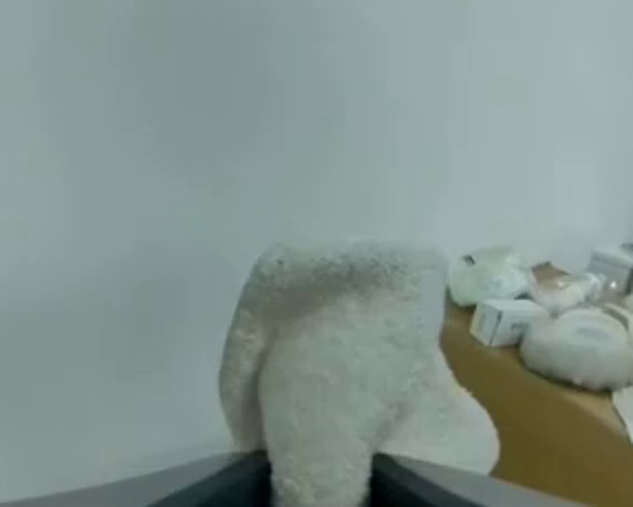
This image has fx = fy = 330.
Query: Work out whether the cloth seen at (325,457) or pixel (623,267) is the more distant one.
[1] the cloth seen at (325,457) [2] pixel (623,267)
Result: [2]
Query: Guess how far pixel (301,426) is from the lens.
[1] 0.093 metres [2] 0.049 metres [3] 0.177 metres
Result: [1]
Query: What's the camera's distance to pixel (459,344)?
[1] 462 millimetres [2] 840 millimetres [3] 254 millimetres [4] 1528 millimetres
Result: [1]
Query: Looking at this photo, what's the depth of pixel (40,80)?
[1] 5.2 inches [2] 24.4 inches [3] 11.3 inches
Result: [3]
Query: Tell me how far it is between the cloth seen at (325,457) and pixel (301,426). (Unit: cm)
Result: 1.2 centimetres
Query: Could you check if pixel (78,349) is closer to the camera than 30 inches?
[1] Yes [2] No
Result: [1]
